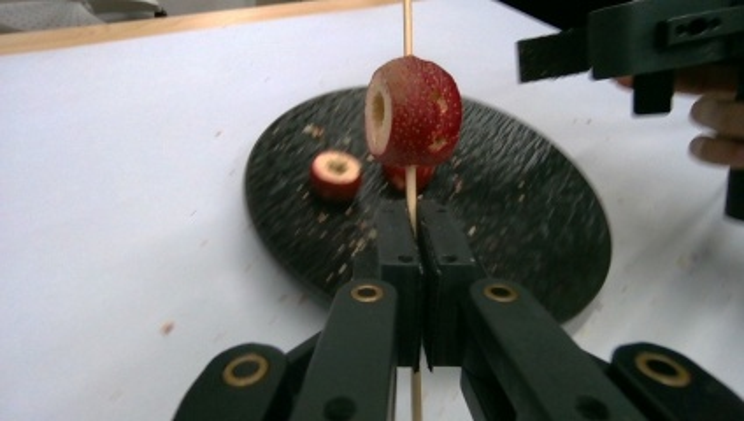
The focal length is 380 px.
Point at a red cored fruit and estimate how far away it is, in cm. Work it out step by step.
Location: (411, 102)
Edges: (414, 57), (414, 164)
Size in pixels = 164 - 57 = 107 px
Real size: about 2.3 cm
Depth = focal length * real size / size in pixels = 380 * 2.3 / 107 = 8.2 cm
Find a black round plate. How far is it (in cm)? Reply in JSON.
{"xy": [513, 188], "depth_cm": 24.5}
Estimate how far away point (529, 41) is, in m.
0.192
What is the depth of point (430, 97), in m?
0.080
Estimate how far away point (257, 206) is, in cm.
19.1
